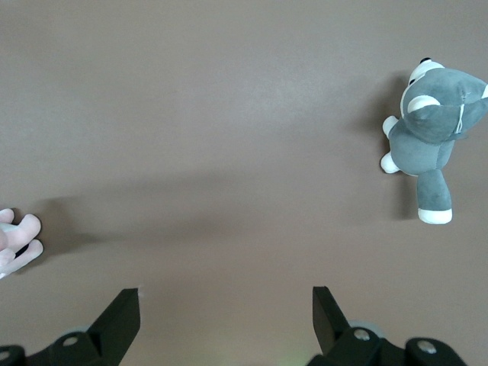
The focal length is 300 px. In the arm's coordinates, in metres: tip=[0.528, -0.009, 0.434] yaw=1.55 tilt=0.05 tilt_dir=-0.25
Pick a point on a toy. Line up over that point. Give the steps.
Toy: pixel (444, 101)
Going straight down, the gripper lands at: (240, 178)
Gap right in the image ≈ 0.302 m
Gap up in the image ≈ 0.131 m
Image right, in the arm's axes = (cos(yaw), sin(yaw)) = (cos(1.55), sin(1.55)) = (0.021, 1.000)
Image up, in the arm's axes = (-sin(yaw), cos(yaw)) = (-1.000, 0.021)
Move = gap right · image right + gap up · image up = 0.302 · (0.021, 1.000) + 0.131 · (-1.000, 0.021) = (-0.125, 0.305) m
New position = tip + move = (0.528, -0.009) + (-0.125, 0.305) = (0.403, 0.296) m
Distance to move = √((-0.125)² + 0.305²) = 0.330 m
Lined up before moving (within 0.02 m)? 0.330 ≥ 0.02, so no
